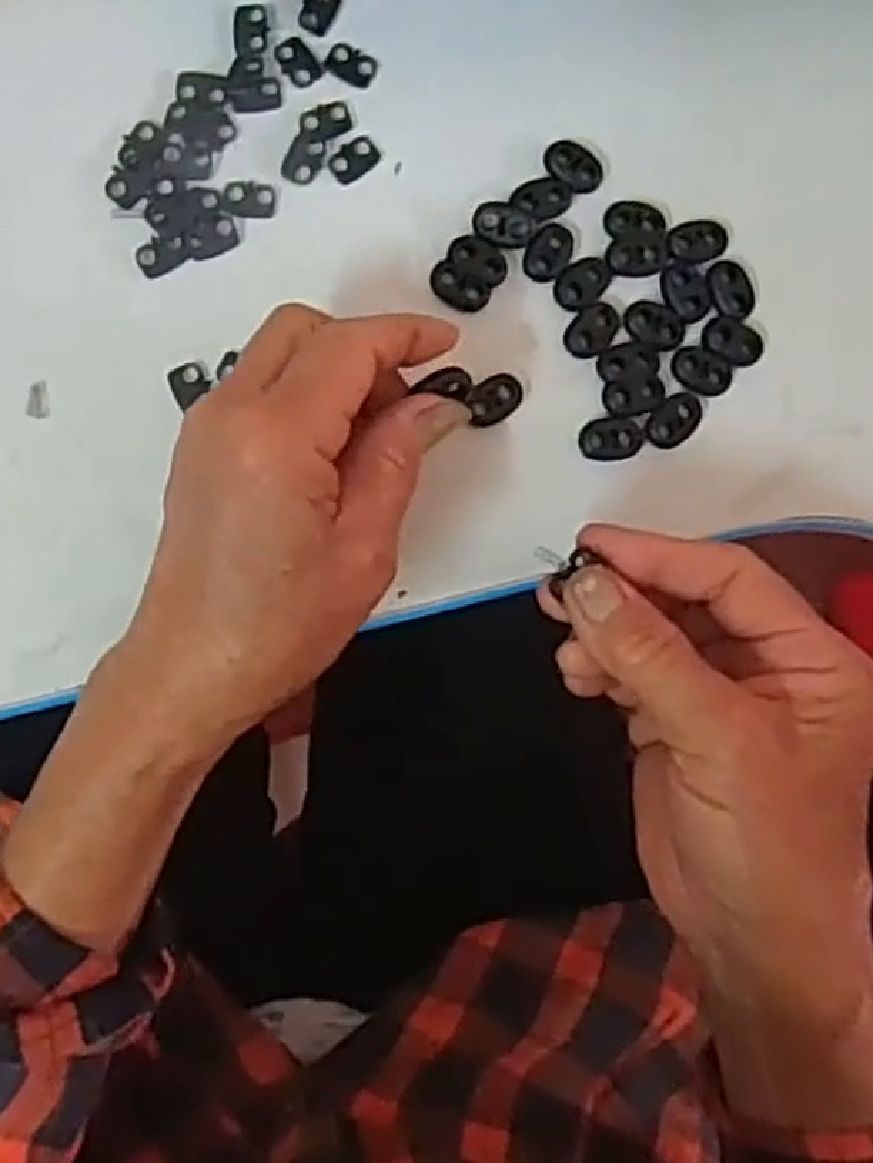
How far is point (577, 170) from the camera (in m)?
0.371
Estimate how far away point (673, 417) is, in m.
0.364
